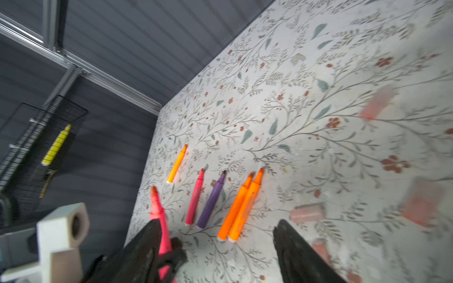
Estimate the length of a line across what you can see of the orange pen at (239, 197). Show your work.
Physical size: about 12.1 cm
Opposite edges: (219, 240), (251, 173)
Size in pixels = sqrt((251 - 219)^2 + (240 - 173)^2) = 74 px
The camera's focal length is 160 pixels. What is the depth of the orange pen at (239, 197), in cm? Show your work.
Distance = focal length * physical size / size in pixels = 160 * 12.1 / 74 = 26.2 cm
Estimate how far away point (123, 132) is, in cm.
73.7
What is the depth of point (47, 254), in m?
0.128
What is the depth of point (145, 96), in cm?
84.0
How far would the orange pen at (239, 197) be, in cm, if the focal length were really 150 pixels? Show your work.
Distance = focal length * physical size / size in pixels = 150 * 12.1 / 74 = 24.5 cm
